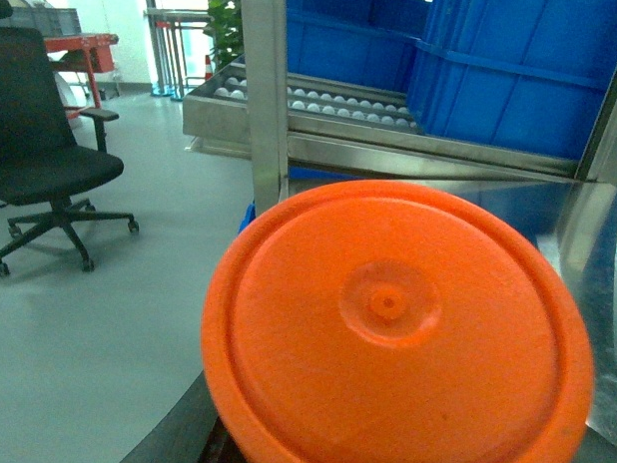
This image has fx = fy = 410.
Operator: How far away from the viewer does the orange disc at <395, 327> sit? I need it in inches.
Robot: 3 inches.
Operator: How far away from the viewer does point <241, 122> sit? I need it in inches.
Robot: 29 inches.
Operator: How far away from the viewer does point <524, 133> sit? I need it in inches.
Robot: 31 inches.
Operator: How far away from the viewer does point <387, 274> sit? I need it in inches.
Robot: 3 inches.
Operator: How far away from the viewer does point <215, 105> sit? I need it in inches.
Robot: 28 inches.
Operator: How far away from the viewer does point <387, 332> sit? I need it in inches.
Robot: 3 inches.
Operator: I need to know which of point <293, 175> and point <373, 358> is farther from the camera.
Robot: Point <293, 175>.
